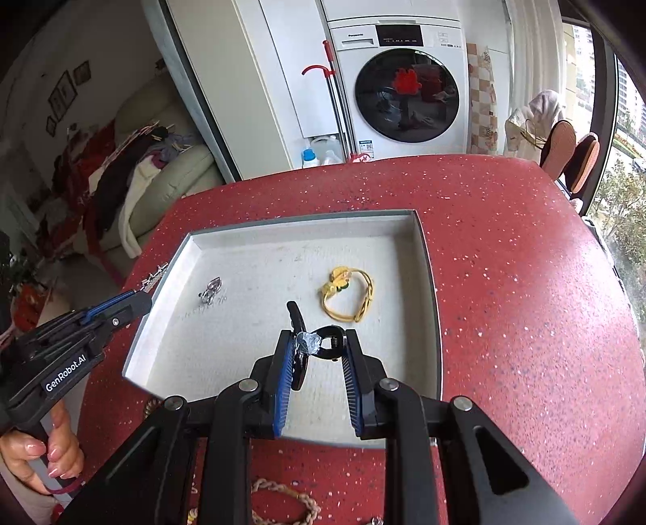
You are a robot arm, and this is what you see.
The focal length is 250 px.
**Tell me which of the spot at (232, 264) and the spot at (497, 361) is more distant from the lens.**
The spot at (232, 264)

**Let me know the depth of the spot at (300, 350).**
About 0.111 m

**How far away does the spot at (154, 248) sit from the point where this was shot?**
About 0.388 m

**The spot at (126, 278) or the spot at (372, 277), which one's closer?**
The spot at (372, 277)

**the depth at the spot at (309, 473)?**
About 0.143 m

